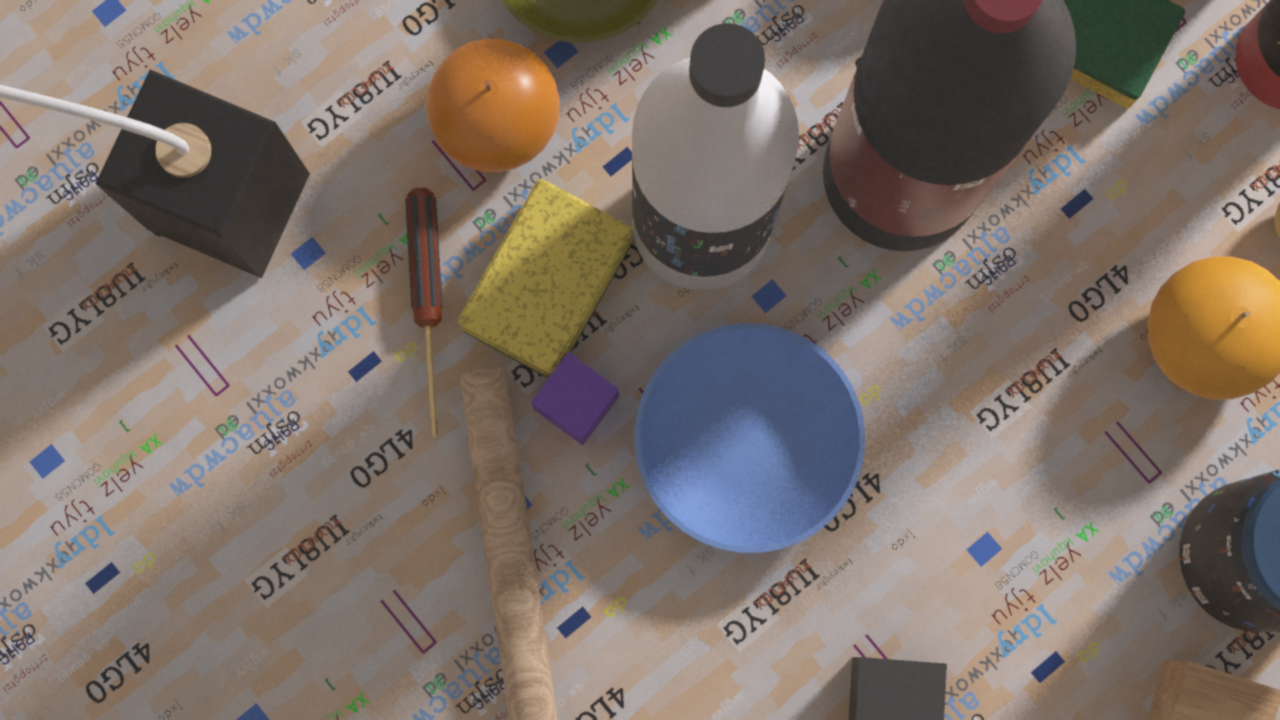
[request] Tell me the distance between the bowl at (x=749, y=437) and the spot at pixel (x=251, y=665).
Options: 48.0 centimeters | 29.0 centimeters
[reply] 29.0 centimeters
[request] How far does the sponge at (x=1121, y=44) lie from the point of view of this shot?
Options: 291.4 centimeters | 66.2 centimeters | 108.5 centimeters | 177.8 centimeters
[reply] 108.5 centimeters
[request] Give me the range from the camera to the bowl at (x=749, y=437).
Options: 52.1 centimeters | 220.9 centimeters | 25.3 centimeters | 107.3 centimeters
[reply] 107.3 centimeters
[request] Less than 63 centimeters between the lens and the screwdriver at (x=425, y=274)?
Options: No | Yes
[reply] No
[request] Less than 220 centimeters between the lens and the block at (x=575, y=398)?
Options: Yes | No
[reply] Yes
